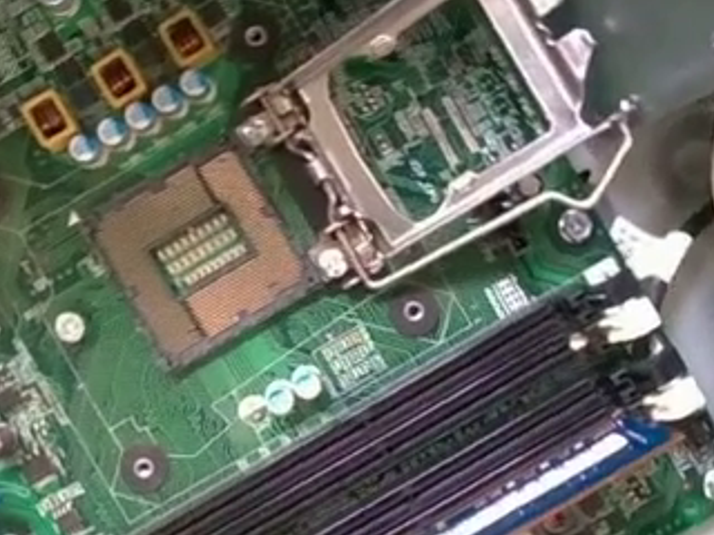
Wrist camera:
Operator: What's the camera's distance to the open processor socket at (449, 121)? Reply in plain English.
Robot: From where the picture was taken, the open processor socket at (449, 121) is about 21.4 centimeters away.
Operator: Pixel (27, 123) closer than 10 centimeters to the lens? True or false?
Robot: False.
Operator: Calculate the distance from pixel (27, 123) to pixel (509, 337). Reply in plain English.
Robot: The Euclidean distance from pixel (27, 123) to pixel (509, 337) measures 12.5 centimeters.
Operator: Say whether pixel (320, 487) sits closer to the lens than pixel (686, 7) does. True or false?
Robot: False.
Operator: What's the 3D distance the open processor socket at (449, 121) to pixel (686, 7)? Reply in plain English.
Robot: As the crow flies, the open processor socket at (449, 121) to pixel (686, 7) is 7.0 centimeters.
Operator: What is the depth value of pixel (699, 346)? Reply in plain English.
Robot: The camera is separated from pixel (699, 346) by 22.6 centimeters.
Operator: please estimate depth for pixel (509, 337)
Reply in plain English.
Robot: The camera is separated from pixel (509, 337) by 20.9 centimeters.
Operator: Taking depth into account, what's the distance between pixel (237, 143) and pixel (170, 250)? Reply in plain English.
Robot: The Euclidean distance from pixel (237, 143) to pixel (170, 250) measures 3.0 centimeters.
